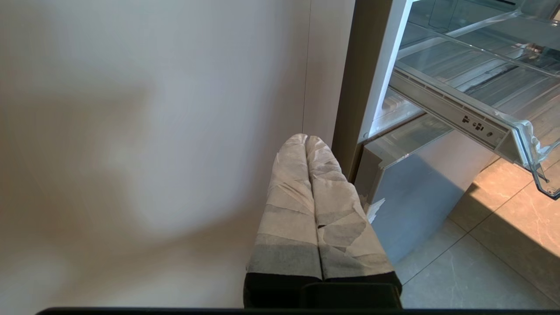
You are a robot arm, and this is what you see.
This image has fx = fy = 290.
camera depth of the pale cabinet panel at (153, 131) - 27.6 cm
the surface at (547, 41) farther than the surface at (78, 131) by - 40.8 cm
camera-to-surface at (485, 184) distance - 141.3 cm
